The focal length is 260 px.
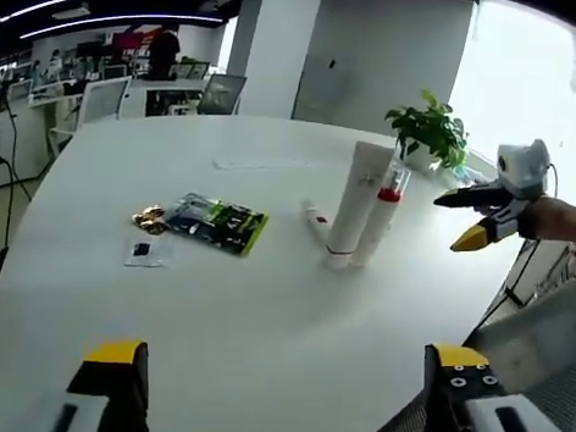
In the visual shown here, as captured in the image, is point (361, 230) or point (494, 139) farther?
point (494, 139)

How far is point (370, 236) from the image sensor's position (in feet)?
1.151

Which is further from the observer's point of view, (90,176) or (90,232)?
(90,176)

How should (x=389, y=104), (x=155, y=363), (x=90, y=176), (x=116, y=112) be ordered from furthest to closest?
(x=389, y=104) > (x=116, y=112) > (x=90, y=176) > (x=155, y=363)

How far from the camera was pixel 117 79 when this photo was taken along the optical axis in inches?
49.41

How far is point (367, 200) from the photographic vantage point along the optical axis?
12.11 inches

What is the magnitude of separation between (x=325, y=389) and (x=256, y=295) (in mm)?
137

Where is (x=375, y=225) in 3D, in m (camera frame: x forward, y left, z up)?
(0.340, -0.120, -0.012)

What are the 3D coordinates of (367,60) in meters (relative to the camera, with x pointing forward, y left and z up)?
(2.695, -0.989, 1.966)

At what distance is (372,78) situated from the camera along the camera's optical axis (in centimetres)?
270.5

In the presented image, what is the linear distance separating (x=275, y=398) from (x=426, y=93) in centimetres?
123.7

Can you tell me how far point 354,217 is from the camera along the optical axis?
1.038ft

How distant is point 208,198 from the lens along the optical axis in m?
0.454

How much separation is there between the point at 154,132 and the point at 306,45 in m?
2.695

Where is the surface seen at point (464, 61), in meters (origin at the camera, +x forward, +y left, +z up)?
(1.770, -1.743, 1.580)

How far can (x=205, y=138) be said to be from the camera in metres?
0.751

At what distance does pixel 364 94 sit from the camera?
9.380 feet

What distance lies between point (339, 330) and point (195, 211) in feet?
0.947

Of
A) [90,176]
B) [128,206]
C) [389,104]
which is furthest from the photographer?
[389,104]

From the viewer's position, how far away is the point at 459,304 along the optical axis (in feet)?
1.139

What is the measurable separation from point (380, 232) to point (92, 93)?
1.696 meters

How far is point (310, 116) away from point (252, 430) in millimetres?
3911

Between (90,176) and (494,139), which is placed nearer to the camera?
(90,176)
